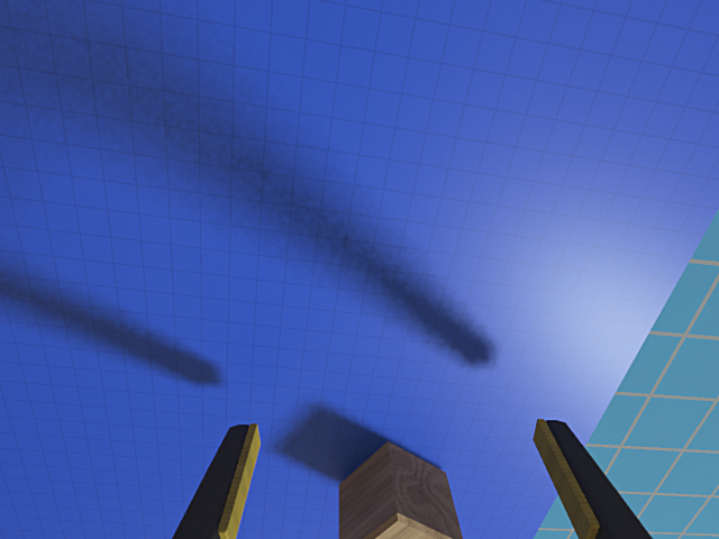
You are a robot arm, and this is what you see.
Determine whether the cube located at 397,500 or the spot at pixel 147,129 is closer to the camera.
The spot at pixel 147,129.
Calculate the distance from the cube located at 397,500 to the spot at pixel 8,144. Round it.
About 6 in.
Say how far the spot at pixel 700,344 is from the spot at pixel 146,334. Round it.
About 8 in.
